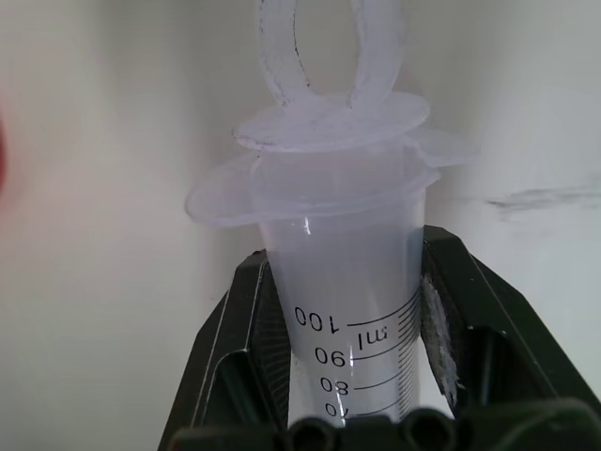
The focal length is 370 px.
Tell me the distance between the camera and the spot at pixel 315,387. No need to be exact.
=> 3 inches
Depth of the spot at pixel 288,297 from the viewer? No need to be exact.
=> 3 inches
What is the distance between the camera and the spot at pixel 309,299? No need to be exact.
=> 3 inches
